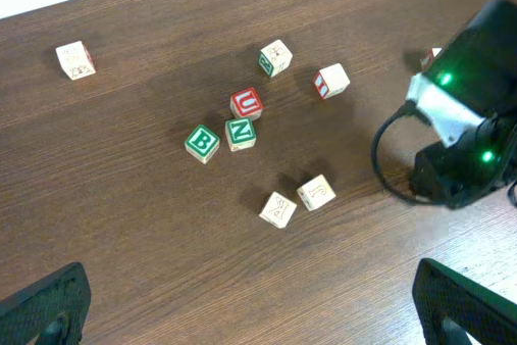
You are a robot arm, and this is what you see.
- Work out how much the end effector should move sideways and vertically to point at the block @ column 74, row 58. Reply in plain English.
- Aiming the tool tip at the block @ column 74, row 58 without moving forward requires 8.4 inches to the left and 0.4 inches up.
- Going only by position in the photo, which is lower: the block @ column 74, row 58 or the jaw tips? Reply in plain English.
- The jaw tips are lower in the photo.
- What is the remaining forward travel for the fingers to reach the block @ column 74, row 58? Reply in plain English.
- Depth-wise, along the approach, the block @ column 74, row 58 lies in front of the fingers by 13.3 inches.
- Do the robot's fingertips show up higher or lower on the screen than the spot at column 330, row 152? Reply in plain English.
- The robot's fingertips are lower in the camera image.
